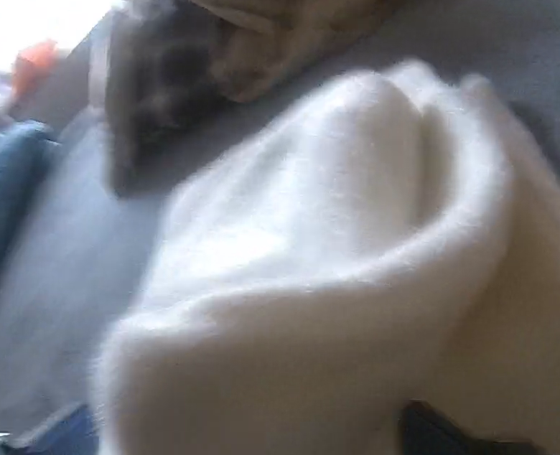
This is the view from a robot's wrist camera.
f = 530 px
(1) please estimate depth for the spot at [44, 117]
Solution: 73.9 in.
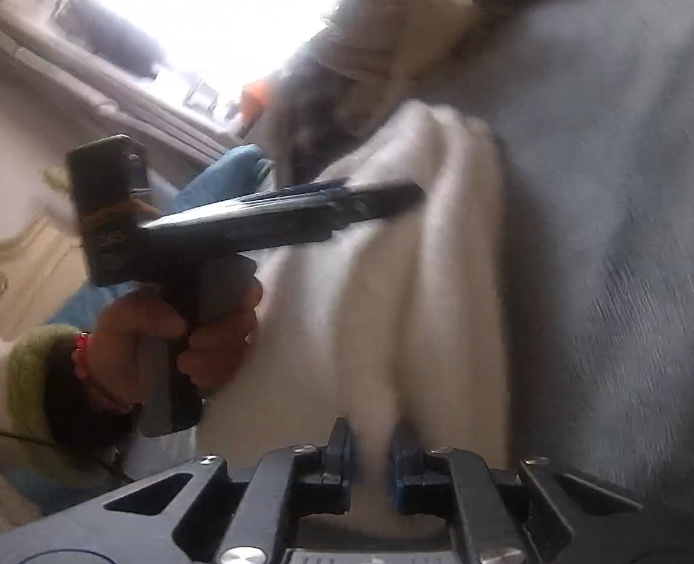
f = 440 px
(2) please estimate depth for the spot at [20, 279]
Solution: 51.9 in.
